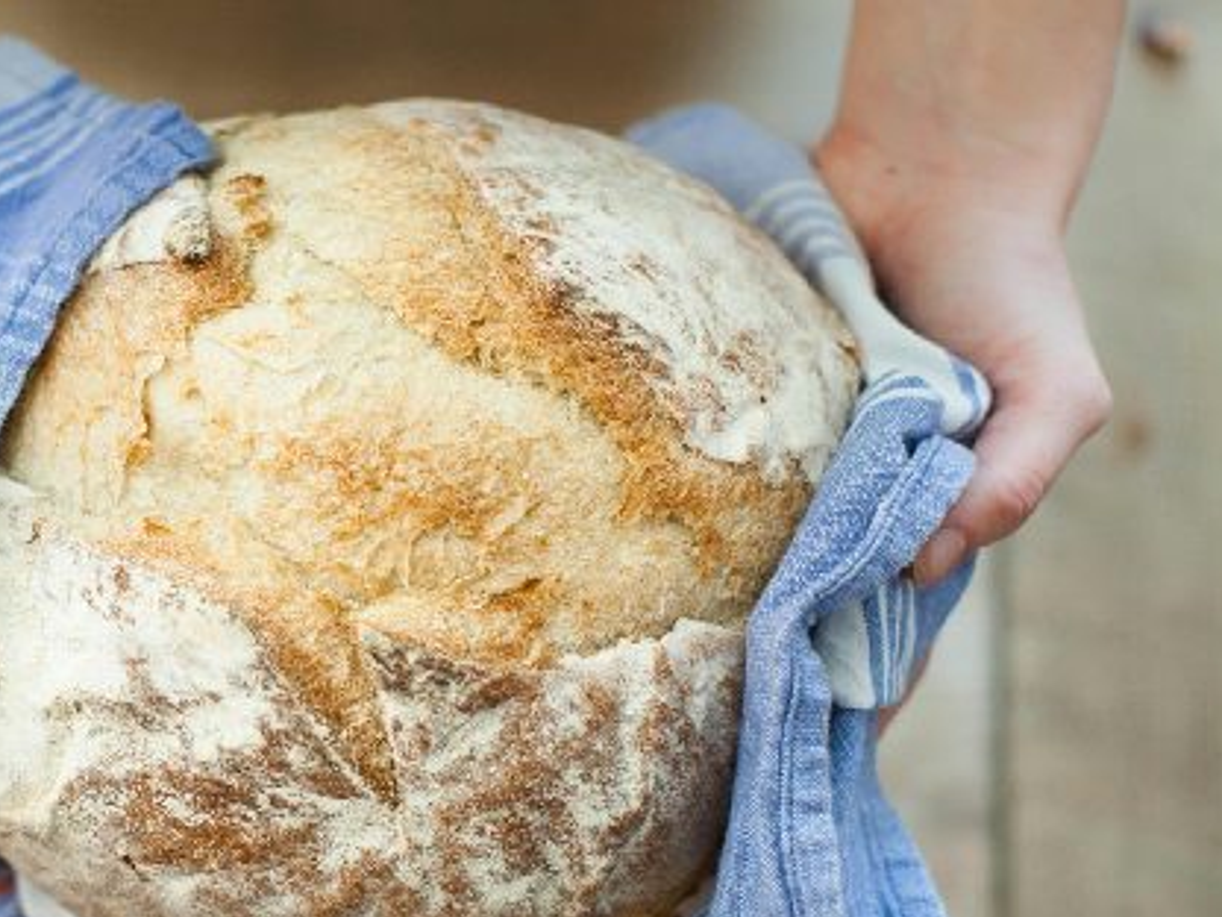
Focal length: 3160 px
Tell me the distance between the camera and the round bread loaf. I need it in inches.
28.2 inches
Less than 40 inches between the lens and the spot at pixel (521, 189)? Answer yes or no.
yes
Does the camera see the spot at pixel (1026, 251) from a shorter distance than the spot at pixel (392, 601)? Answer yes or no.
no
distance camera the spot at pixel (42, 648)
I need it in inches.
28.9 inches
